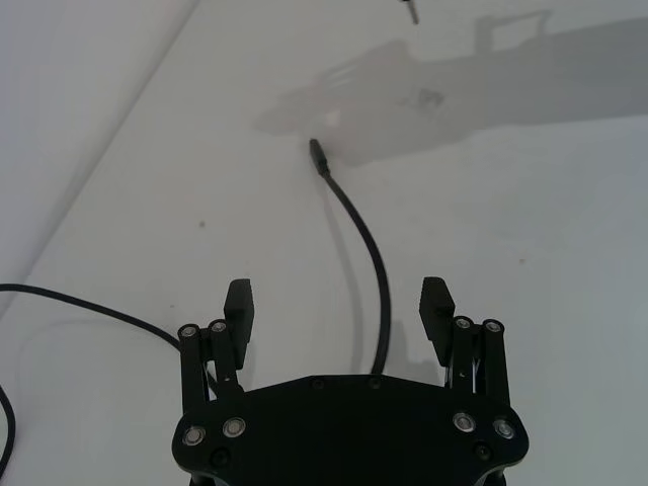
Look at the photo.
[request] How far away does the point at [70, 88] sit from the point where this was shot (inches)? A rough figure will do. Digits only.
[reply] 14
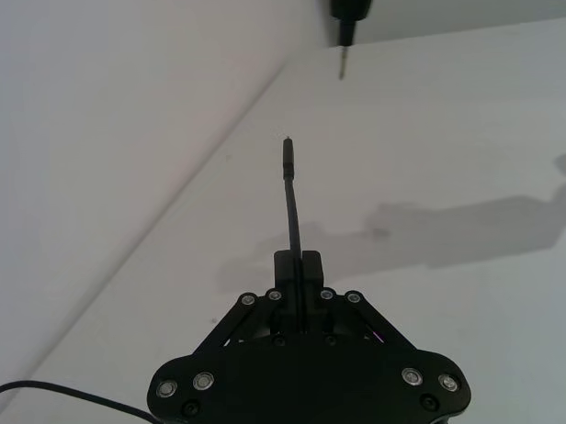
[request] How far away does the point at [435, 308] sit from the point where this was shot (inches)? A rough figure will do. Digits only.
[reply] 11
